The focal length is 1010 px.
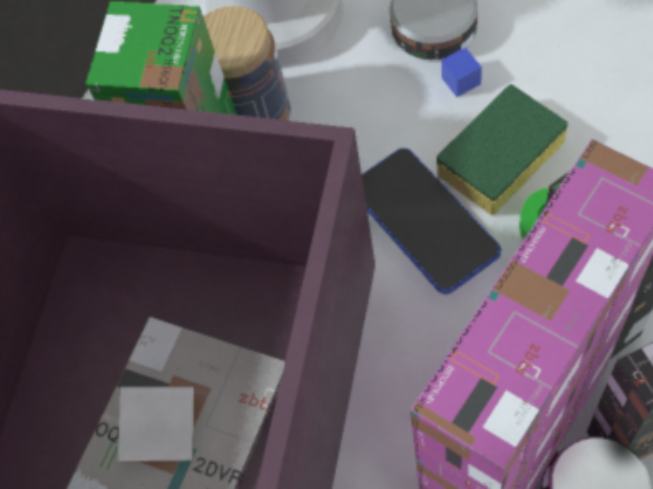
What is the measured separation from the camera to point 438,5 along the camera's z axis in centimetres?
97.7

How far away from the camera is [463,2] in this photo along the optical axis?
97.5 cm

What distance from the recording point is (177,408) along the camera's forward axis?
82.4cm

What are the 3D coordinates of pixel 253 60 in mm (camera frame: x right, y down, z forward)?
(-62, -157, 867)

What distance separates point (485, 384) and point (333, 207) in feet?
0.66

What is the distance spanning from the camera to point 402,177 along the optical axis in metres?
0.93

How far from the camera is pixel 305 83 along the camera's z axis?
3.268 ft

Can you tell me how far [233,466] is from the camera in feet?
2.67

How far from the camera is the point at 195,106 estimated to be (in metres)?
0.79

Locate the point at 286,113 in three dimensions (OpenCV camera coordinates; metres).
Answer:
(-0.037, -0.124, 0.962)

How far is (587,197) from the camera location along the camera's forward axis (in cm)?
55.9
